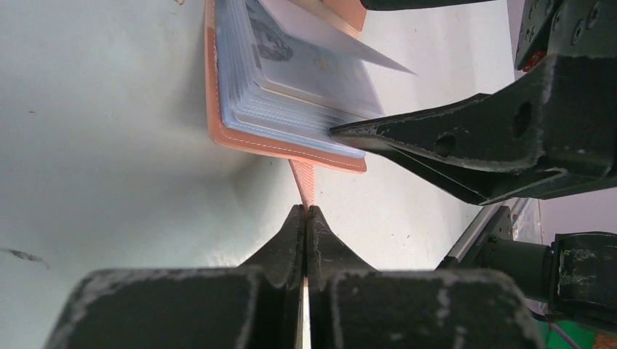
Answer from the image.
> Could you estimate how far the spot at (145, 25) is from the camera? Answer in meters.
0.128 meters
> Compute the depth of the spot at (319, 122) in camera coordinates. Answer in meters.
0.156 meters
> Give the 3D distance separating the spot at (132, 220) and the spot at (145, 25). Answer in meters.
0.080 meters
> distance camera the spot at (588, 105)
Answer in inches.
2.4 inches
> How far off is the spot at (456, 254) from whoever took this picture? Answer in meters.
0.339 meters
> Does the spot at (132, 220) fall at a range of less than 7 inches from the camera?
Yes
